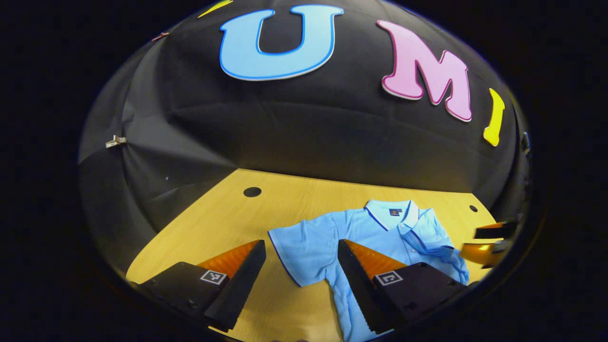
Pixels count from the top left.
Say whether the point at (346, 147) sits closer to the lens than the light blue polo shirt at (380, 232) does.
No
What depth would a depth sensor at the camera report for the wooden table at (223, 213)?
30.2 centimeters
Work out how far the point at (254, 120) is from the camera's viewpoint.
35.2 centimeters
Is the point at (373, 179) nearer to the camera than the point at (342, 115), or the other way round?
The point at (342, 115)
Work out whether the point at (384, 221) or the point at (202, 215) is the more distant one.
The point at (384, 221)
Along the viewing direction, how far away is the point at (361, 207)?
35.7 centimeters
